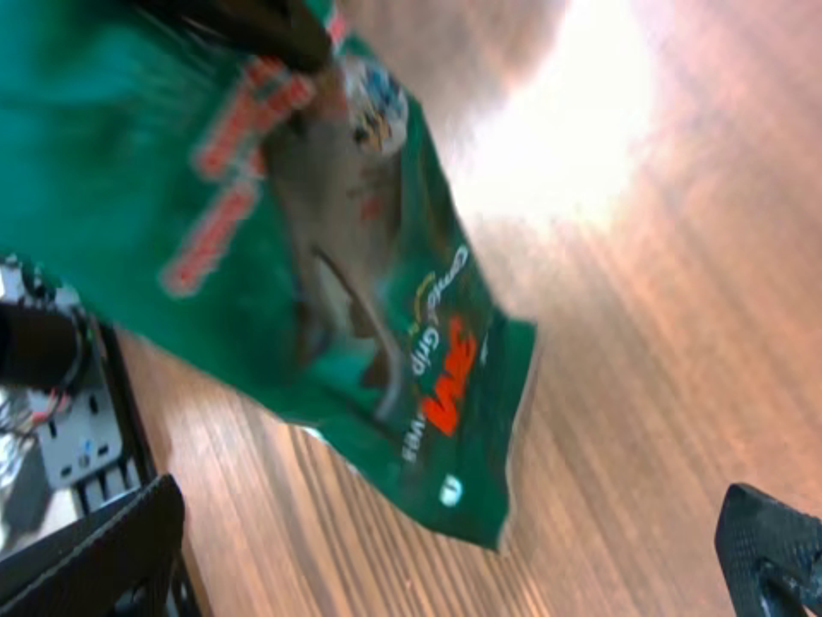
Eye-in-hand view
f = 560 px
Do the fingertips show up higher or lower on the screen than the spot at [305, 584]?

higher

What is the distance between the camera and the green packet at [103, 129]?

around 11.6 centimetres

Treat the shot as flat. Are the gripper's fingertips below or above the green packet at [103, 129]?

below

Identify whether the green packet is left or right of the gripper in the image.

left

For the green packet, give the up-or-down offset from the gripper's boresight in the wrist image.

5.7 centimetres up

